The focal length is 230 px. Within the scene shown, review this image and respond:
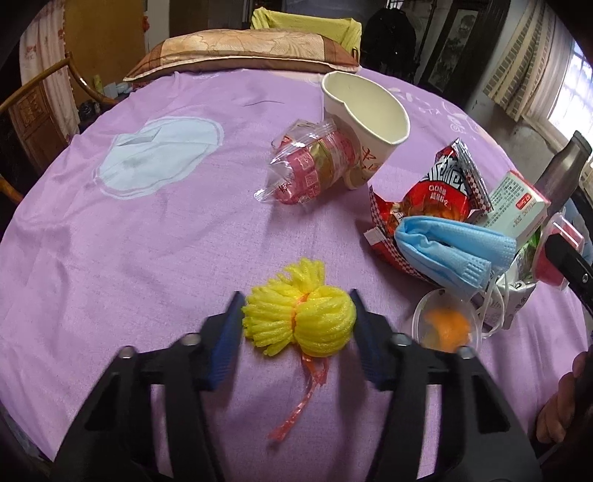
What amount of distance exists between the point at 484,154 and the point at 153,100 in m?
0.66

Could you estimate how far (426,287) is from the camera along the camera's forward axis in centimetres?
14.9

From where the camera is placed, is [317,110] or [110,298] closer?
[110,298]

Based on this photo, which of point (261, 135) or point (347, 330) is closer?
point (347, 330)

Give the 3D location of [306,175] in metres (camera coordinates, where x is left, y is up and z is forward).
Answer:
(-0.006, 0.040, 0.142)

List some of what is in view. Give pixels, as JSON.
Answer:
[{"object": "yellow foam net", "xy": [299, 306]}]

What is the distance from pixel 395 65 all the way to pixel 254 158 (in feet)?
7.87

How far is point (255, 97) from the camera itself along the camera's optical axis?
0.30 meters

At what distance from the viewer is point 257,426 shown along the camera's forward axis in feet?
0.29

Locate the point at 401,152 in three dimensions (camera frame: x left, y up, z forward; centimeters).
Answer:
(-13.5, 11.2, 26.0)

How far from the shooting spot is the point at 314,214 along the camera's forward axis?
175mm

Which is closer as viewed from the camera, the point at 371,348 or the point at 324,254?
the point at 371,348

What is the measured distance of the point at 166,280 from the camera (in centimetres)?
12.8

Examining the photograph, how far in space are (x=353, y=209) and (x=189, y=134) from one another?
7.89 inches

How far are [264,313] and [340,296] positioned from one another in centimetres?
3.8

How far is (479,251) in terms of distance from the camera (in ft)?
0.30

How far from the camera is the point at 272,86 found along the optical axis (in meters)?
0.34

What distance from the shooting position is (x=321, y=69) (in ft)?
1.47
